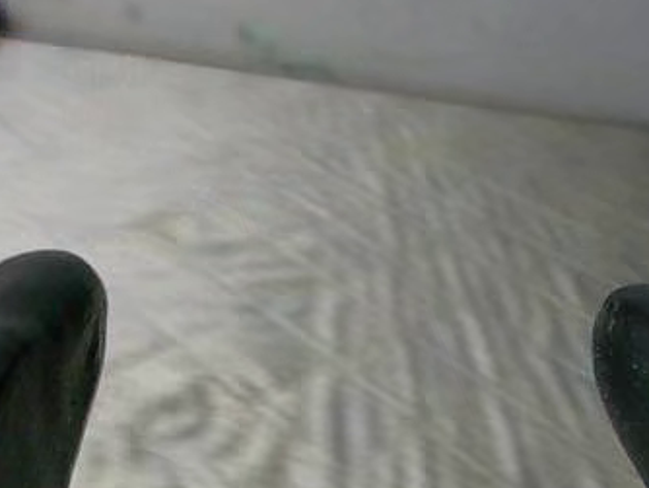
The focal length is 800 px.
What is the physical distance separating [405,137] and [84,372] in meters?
1.08

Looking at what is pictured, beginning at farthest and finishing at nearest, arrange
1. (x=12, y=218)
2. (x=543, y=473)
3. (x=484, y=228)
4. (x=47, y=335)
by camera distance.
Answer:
(x=484, y=228), (x=12, y=218), (x=543, y=473), (x=47, y=335)

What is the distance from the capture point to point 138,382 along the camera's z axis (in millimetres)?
631

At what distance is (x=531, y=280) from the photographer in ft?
2.83

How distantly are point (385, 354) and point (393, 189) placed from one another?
333 millimetres

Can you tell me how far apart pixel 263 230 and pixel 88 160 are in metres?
0.24

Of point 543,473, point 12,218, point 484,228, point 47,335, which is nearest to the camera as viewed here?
point 47,335

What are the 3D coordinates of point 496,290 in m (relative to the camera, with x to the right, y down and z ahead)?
(0.179, 0.049, 0.832)

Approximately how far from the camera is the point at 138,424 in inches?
23.28

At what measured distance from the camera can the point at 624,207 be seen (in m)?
1.06

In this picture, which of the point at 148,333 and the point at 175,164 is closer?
the point at 148,333

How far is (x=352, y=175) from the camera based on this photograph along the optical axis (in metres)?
1.01

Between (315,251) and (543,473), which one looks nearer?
(543,473)

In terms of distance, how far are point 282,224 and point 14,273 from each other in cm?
79.1

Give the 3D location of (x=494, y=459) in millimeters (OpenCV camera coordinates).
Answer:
(132, 169, 619)

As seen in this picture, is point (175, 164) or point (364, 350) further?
point (175, 164)

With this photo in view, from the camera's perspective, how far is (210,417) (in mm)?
609

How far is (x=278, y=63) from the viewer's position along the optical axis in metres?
1.30

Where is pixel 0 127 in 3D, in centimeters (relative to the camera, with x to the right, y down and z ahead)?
(-40.8, -14.7, 98.4)

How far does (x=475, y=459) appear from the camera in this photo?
24.22 inches

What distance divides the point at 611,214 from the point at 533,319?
1.003ft

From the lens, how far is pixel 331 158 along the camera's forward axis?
1.05 meters

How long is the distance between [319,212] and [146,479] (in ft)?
1.43
